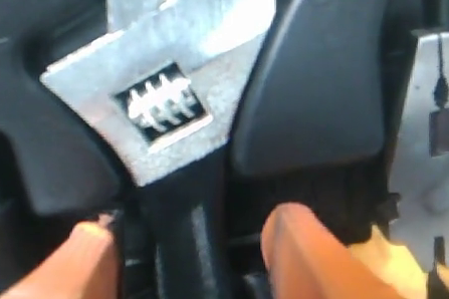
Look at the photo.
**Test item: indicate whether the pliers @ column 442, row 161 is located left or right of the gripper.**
right

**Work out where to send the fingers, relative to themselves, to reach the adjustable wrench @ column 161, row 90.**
1cm to the left / 4cm up / 0cm forward

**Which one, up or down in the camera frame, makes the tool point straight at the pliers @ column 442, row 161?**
up

